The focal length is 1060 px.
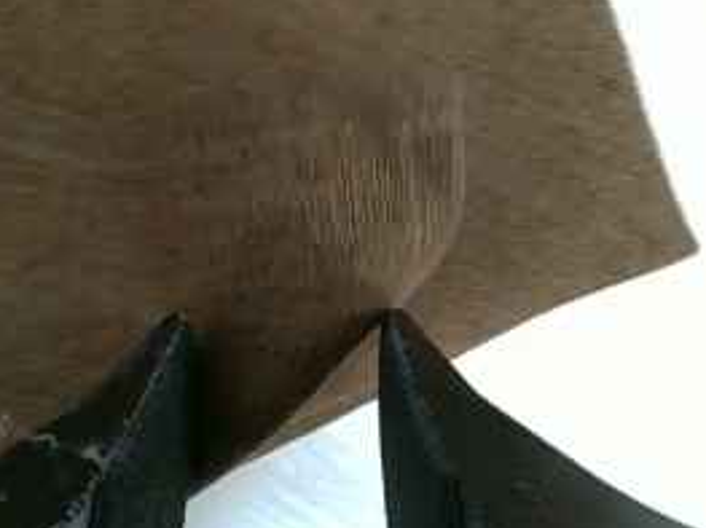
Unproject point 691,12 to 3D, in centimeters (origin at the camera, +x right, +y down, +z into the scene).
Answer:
(6.8, -5.1, 21.4)

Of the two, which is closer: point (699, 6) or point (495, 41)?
point (495, 41)

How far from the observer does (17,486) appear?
8.8 centimetres

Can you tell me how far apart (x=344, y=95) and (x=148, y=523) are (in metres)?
0.091

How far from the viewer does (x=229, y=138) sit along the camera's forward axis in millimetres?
171

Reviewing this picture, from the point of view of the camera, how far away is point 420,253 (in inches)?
6.55

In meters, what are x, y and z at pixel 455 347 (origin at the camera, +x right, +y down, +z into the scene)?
(0.017, 0.014, 0.185)

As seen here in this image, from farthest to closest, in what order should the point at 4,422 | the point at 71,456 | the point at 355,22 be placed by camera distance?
the point at 355,22 > the point at 4,422 > the point at 71,456

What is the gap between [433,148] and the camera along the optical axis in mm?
170

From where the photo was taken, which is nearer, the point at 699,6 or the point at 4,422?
the point at 4,422

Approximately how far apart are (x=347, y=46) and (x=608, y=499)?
116 millimetres

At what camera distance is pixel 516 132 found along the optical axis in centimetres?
19.0

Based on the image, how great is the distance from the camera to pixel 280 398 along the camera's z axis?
161mm

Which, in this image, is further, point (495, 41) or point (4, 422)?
point (495, 41)

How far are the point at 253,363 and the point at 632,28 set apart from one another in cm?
10.6

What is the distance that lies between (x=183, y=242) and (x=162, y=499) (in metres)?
0.065

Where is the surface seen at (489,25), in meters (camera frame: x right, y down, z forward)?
(0.025, -0.044, 0.193)

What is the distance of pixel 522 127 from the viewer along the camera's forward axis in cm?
19.1

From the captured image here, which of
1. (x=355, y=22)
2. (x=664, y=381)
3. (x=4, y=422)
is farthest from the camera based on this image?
(x=664, y=381)

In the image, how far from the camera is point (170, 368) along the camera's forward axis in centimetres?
12.5

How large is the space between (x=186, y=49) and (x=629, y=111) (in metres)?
0.082

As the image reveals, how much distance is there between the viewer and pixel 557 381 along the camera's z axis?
20.3cm

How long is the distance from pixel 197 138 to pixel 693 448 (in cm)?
11.5
